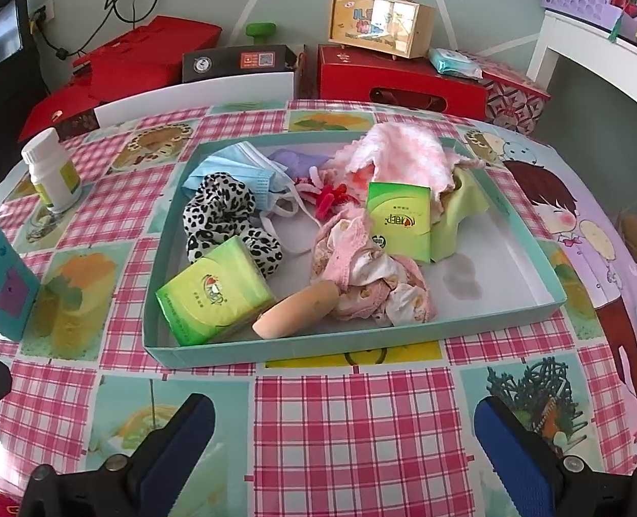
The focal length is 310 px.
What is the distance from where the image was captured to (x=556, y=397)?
0.159 m

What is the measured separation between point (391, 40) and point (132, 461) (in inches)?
28.31

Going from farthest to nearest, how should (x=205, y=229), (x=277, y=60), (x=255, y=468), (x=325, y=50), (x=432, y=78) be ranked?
(x=325, y=50)
(x=432, y=78)
(x=277, y=60)
(x=205, y=229)
(x=255, y=468)

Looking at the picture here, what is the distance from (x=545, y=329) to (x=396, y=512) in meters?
0.179

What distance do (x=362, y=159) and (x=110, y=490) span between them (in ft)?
0.871

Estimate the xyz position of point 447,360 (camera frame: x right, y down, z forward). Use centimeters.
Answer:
(8.4, 6.5, 18.4)

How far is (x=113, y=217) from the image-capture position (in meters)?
0.279

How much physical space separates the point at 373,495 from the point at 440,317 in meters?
0.126

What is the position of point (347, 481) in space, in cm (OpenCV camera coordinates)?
(1.4, 11.8, 13.5)

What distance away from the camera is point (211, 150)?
30.8 centimetres

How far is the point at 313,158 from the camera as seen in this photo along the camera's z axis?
0.285 metres

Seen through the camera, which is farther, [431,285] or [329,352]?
[431,285]

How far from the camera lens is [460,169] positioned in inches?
9.26

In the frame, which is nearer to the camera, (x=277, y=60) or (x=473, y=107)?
(x=277, y=60)

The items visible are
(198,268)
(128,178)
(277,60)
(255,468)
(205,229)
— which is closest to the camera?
(255,468)

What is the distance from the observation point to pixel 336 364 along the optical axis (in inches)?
7.20

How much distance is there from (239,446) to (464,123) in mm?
518

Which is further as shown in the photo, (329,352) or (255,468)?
(329,352)

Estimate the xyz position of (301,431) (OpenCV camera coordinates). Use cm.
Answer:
(-1.1, 9.6, 15.5)

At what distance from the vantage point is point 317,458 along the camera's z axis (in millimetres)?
145

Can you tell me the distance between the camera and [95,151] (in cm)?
38.5

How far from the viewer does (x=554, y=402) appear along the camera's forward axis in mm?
157

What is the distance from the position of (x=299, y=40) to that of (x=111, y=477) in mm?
865
